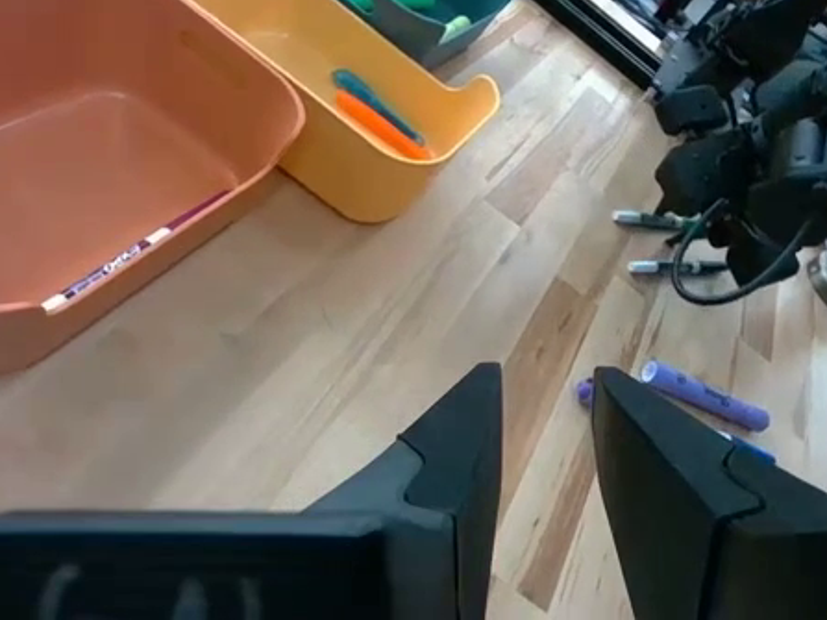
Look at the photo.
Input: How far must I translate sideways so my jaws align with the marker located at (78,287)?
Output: 18.5 centimeters left
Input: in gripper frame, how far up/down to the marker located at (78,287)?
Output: 2.6 centimeters down
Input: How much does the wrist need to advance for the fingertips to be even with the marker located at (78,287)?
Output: 13.2 centimeters
